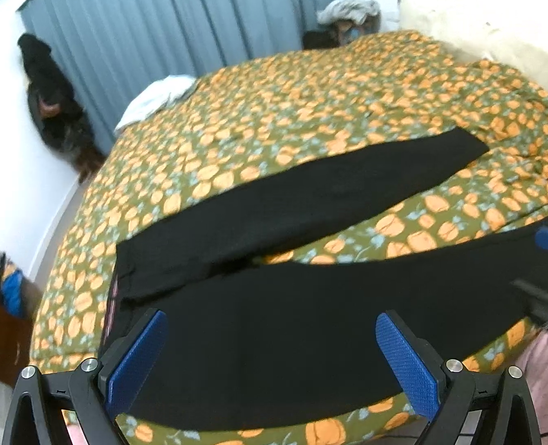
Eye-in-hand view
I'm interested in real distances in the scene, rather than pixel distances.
spatial distance the spot at pixel (303, 394) to the spot at pixel (280, 381):
3 cm
the spot at pixel (301, 74) vs the spot at pixel (78, 301) closest:
The spot at pixel (78, 301)
true distance the spot at pixel (251, 80) to the spot at pixel (388, 405):
130 cm
estimated depth of the spot at pixel (251, 80):
111 cm
distant one of the spot at pixel (63, 252), the spot at pixel (388, 405):
The spot at pixel (63, 252)
